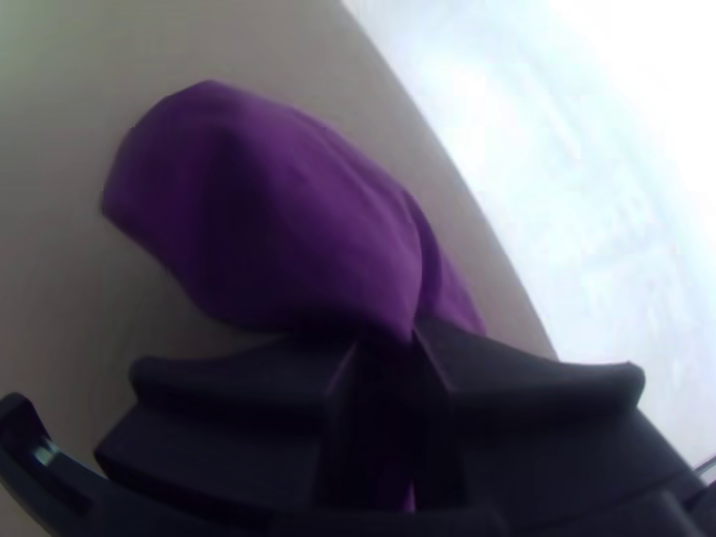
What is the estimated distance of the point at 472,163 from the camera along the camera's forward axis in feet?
1.78

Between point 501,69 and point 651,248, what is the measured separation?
380 millimetres

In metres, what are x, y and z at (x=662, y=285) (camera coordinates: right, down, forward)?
(0.473, 0.046, 0.378)

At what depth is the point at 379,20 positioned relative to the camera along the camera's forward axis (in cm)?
51.8

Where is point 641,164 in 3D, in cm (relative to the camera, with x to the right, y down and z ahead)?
(41.6, -14.1, 35.6)

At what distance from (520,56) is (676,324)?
20.47 inches

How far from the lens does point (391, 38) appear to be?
21.24 inches

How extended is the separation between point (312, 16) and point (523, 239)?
0.47 m

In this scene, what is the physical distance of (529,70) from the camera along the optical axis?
0.42 metres

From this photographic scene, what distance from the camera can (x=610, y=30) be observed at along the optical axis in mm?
303

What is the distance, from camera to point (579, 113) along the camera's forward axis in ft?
1.30

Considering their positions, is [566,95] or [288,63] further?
[566,95]

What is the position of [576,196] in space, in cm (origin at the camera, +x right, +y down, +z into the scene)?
(33.7, -10.5, 44.3)

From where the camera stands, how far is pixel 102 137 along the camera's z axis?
201 millimetres

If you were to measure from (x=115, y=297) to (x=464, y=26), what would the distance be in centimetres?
61.5

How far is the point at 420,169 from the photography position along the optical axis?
0.33 meters

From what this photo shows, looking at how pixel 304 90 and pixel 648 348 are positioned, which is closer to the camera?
pixel 304 90

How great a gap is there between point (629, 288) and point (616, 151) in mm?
221

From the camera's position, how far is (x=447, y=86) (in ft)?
1.70

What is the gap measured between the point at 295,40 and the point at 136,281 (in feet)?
0.99
